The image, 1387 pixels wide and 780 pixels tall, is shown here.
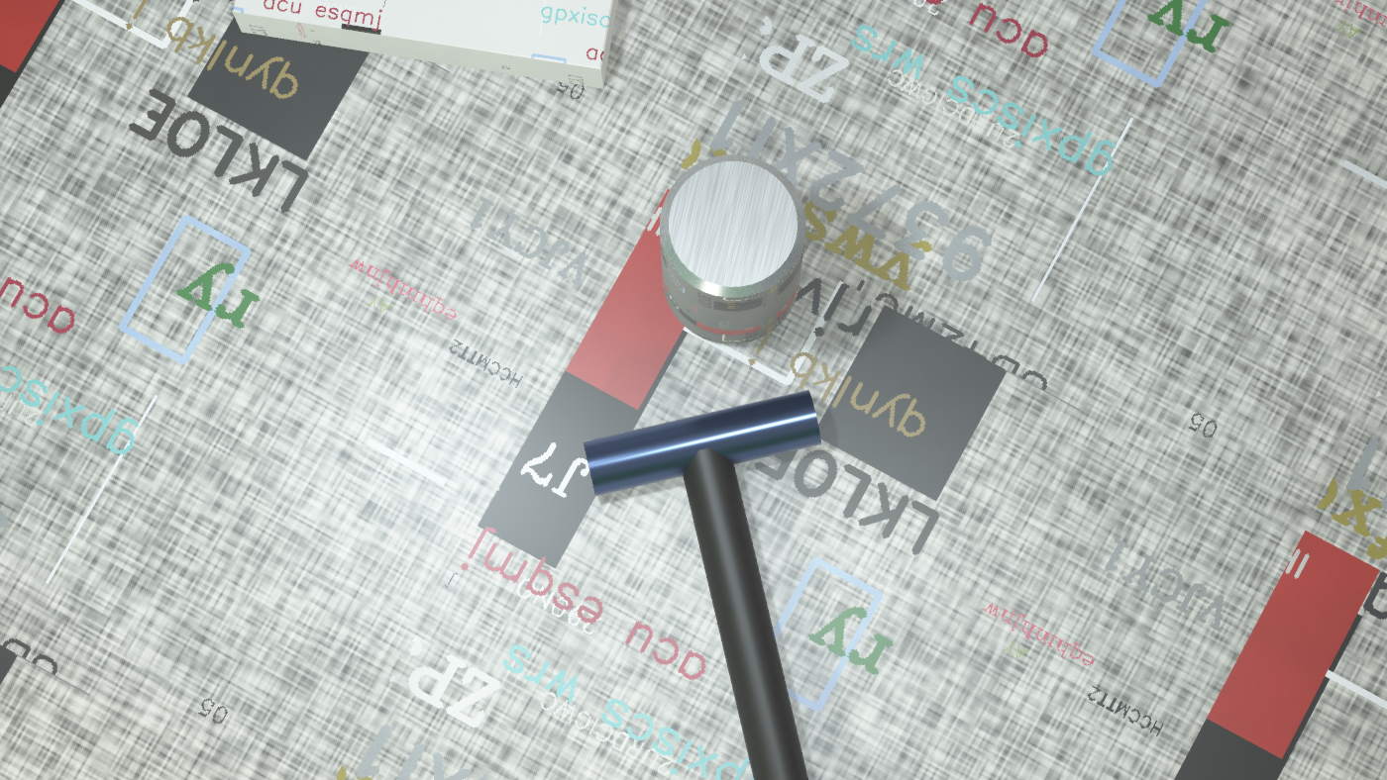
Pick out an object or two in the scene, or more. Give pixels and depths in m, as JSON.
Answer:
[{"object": "can", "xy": [732, 248], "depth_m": 1.630}]

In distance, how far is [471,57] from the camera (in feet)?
5.745

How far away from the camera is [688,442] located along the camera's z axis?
5.617 ft

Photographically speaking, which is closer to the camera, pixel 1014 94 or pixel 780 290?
pixel 780 290

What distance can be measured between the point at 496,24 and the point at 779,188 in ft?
0.611

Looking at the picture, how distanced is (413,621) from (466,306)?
15.4 centimetres

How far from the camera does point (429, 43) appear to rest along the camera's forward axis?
173.6cm

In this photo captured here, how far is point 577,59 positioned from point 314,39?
0.133 metres

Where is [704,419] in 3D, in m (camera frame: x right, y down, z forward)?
(0.005, 0.014, 1.718)

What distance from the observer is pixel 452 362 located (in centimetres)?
174.6

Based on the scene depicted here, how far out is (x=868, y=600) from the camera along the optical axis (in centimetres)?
172.5

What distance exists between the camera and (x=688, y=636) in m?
1.723

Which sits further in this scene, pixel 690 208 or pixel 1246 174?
pixel 1246 174

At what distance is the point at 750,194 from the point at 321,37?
0.254 meters

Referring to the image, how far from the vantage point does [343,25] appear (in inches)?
68.34

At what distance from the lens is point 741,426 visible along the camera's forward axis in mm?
1713

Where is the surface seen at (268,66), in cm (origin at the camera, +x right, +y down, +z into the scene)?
(-20.7, -15.8, 177.2)

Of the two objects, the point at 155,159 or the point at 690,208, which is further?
the point at 155,159
